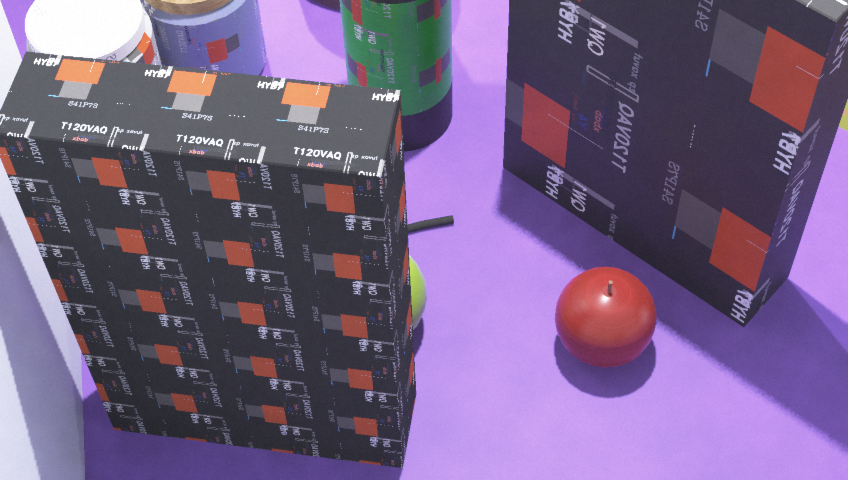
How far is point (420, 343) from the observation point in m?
0.94

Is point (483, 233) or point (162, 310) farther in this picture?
point (483, 233)

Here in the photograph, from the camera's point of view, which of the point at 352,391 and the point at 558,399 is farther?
the point at 558,399

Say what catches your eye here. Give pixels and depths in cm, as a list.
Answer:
- box (224,249): 71.4 cm

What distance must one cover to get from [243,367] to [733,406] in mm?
318

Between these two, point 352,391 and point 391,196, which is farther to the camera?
point 352,391

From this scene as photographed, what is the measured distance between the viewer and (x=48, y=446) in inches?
31.00

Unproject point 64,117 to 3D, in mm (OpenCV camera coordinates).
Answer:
(-170, -58, 669)

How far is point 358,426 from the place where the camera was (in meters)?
0.85

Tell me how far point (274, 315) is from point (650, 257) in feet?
1.02

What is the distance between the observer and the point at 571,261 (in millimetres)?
973

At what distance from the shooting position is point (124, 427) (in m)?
0.90

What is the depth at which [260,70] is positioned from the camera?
1.07 meters

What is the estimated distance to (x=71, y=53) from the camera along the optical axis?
939 millimetres

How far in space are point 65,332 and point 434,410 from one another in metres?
0.24

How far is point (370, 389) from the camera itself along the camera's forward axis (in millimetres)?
808

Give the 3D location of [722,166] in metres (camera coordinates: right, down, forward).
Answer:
(0.178, -0.044, 0.844)

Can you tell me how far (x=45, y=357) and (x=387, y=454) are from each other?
0.21 m
